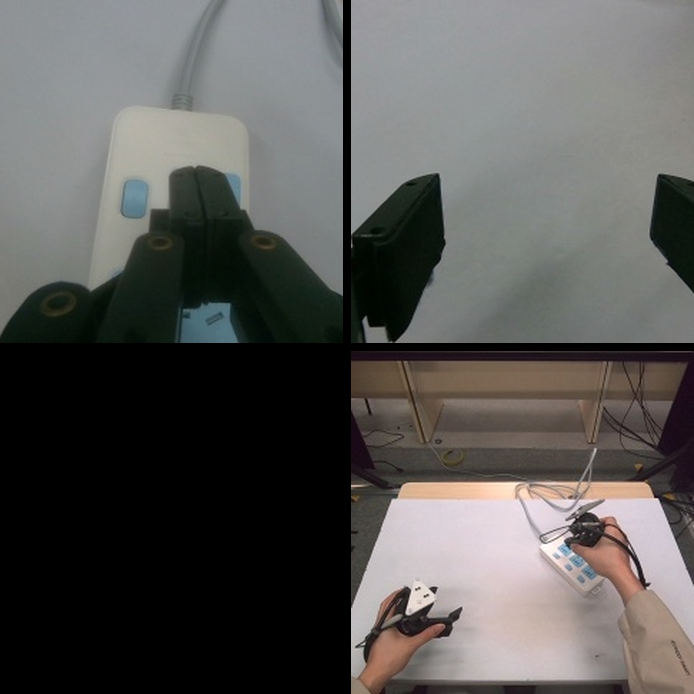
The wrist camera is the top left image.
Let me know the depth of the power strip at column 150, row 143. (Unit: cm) 15.7 centimetres
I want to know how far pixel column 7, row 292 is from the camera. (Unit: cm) 15.5 centimetres
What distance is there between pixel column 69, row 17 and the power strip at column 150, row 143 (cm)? 12.5 centimetres
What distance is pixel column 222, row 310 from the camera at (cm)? 12.9 centimetres
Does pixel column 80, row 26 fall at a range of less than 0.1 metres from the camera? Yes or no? no
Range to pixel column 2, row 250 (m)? 0.161 metres
